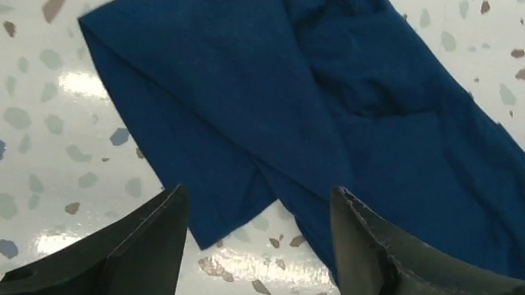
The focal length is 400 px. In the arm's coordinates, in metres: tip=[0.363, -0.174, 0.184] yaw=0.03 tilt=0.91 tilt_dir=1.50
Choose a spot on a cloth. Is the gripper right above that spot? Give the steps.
Cloth: pixel (265, 75)
Spot straight below the gripper: (237, 173)
Gap right in the image: about 0.018 m
Gap up in the image: about 0.071 m
Image right, in the arm's axes = (cos(yaw), sin(yaw)) = (cos(0.03), sin(0.03)) = (1.000, 0.030)
Image up, in the arm's axes = (-sin(yaw), cos(yaw)) = (-0.030, 1.000)
Move = gap right * image right + gap up * image up = 0.018 * (1.000, 0.030) + 0.071 * (-0.030, 1.000) = (0.016, 0.072) m
Target = tip + move = (0.363, -0.174) + (0.016, 0.072) = (0.379, -0.102) m
Length of the move = sqrt(0.016^2 + 0.072^2) = 0.074 m
Lined up (within 0.02 m)? 0.074 >= 0.02, so no
